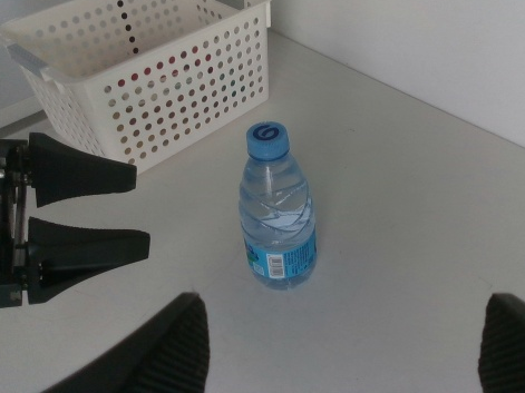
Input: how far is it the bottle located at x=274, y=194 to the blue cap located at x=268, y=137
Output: approximately 4.6 cm
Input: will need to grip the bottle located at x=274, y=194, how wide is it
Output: approximately 6.0 cm
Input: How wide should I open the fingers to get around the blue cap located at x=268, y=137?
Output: approximately 3.0 cm
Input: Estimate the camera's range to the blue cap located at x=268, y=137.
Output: approximately 38.4 cm
